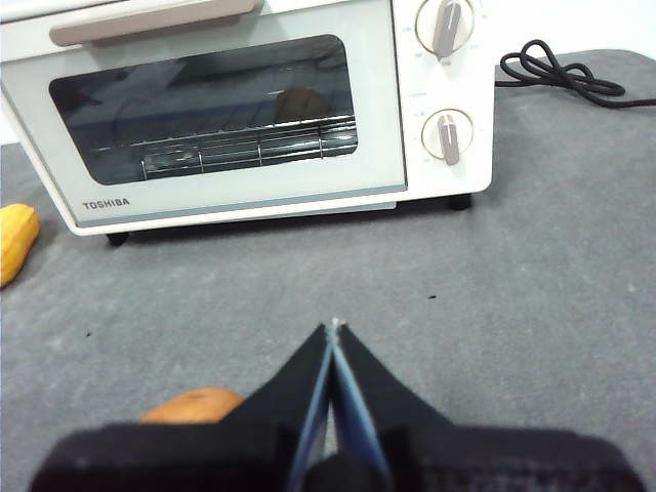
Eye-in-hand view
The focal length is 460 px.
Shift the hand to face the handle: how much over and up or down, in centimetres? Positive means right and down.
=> [-14.4, -9.2]
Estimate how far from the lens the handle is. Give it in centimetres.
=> 28.5
